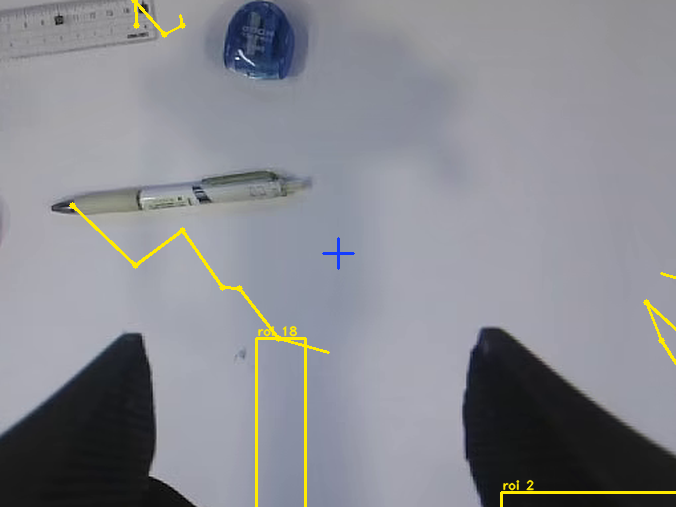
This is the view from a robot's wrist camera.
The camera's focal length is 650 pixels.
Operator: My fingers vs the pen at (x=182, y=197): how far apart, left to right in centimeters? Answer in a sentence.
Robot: Laterally, the pen at (x=182, y=197) lies away from the gripper tips by 6.4 centimeters left.
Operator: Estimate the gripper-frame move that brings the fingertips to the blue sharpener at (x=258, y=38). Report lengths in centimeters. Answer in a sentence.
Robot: From the current fingertip position, the blue sharpener at (x=258, y=38) is reached by moving 2.0 centimeters left, 1.3 centimeters up and 26.2 centimeters forward.
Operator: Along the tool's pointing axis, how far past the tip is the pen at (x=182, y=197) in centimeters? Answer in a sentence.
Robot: Looking down the gripper's axis, the fingertips are behind the pen at (x=182, y=197) by 24.0 centimeters.
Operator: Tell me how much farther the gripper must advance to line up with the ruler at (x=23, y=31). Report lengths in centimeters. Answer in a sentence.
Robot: The along-axis distance from the fingertips to the ruler at (x=23, y=31) works out to 30.5 centimeters.
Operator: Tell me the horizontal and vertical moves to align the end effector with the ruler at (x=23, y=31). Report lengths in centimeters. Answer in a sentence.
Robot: To center the ruler at (x=23, y=31) on the tool axis, the gripper moves 16.1 centimeters left and 1.0 centimeters up.
